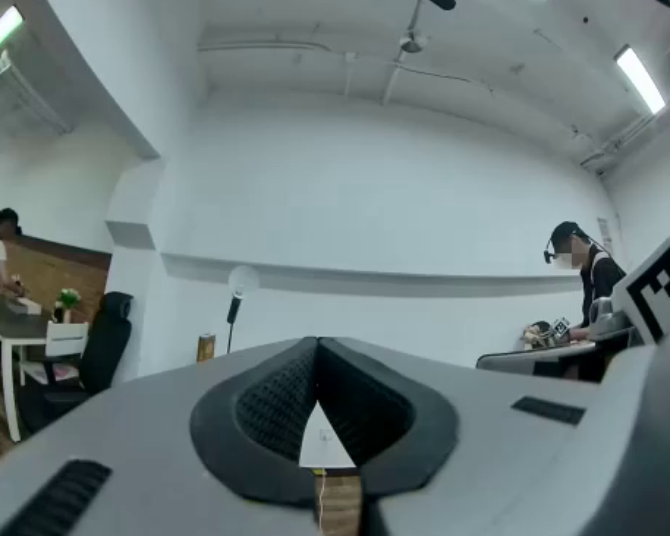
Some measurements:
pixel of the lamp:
[236, 296]
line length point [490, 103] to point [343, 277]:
2.17 m
